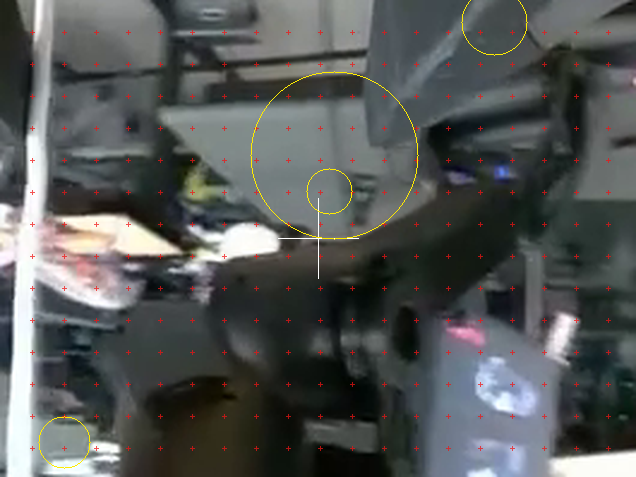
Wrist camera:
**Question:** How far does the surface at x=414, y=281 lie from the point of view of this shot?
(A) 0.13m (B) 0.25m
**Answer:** (B) 0.25m

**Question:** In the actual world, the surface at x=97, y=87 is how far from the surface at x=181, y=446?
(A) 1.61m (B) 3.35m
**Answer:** (B) 3.35m

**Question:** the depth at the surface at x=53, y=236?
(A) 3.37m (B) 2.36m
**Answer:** (B) 2.36m

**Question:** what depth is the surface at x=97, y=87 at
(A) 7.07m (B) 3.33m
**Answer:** (B) 3.33m

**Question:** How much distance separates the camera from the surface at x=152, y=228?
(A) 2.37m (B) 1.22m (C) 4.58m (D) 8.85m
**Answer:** (A) 2.37m

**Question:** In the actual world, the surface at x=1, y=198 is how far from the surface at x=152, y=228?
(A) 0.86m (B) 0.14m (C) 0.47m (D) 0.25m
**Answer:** (C) 0.47m

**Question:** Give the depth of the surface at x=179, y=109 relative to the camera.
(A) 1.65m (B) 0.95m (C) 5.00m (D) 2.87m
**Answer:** (B) 0.95m

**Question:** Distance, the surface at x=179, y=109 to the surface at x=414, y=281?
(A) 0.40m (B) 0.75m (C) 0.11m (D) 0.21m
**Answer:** (B) 0.75m

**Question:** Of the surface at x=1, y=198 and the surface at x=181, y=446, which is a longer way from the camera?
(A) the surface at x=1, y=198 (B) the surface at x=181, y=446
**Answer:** (A) the surface at x=1, y=198

